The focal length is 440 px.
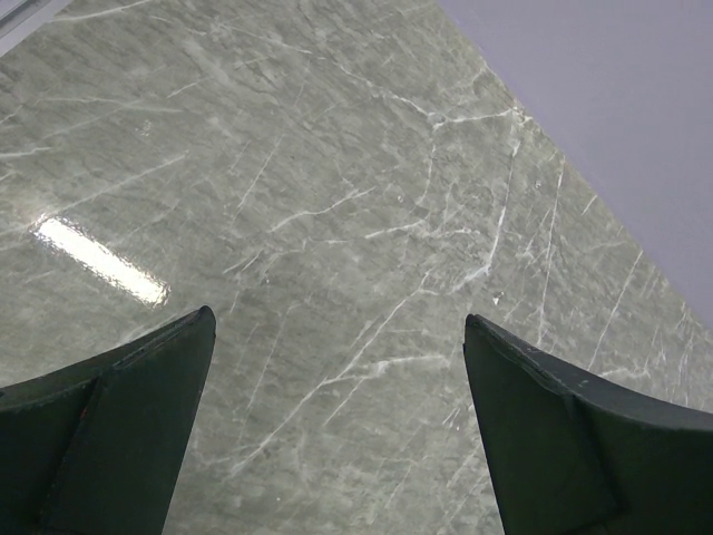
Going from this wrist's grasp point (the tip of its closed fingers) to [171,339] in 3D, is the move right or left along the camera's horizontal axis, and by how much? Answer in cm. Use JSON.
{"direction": "left", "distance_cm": 4.3}

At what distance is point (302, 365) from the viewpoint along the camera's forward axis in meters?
0.39

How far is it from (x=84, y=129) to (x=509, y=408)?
35.3 centimetres

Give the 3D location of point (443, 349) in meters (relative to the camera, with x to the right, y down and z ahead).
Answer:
(0.097, 0.086, 0.477)

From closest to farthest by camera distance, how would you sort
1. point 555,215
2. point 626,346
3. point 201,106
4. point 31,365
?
point 31,365
point 201,106
point 555,215
point 626,346

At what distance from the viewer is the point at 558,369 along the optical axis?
94 mm

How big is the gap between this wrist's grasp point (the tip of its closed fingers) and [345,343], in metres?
0.27

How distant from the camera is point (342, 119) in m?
0.45

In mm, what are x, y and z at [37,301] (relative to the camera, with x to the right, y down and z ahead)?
(-216, 21, 294)

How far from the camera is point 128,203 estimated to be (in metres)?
0.33

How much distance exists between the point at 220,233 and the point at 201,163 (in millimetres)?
62

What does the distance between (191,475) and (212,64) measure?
0.34 metres

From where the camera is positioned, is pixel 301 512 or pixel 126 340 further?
pixel 301 512

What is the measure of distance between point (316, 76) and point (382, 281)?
0.22 meters

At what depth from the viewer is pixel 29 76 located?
31.0cm

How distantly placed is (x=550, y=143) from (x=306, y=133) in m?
0.41

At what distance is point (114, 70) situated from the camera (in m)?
0.34

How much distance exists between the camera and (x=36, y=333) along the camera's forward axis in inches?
11.45

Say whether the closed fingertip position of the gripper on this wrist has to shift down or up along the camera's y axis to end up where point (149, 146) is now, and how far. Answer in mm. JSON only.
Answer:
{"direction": "up", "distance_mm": 117}

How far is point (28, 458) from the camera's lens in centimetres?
6.6

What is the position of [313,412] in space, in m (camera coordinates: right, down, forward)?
(-0.037, 0.127, 0.387)

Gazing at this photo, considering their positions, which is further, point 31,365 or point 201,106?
point 201,106

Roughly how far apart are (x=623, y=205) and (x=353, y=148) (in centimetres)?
49.9

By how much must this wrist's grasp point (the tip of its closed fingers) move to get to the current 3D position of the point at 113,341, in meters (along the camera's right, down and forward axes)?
(-0.169, 0.034, 0.165)

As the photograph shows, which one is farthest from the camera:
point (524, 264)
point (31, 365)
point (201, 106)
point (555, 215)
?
point (555, 215)

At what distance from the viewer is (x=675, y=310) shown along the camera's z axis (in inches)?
30.74

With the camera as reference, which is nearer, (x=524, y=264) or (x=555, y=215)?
(x=524, y=264)
